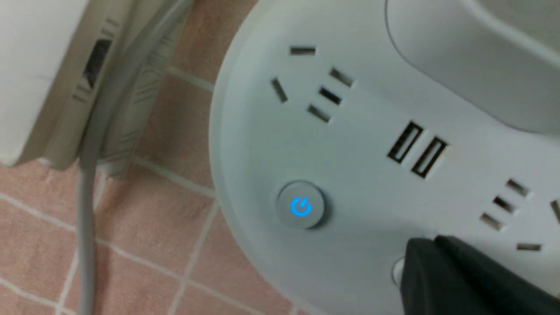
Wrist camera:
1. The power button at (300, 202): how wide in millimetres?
15 millimetres
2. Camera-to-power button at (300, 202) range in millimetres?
127 millimetres
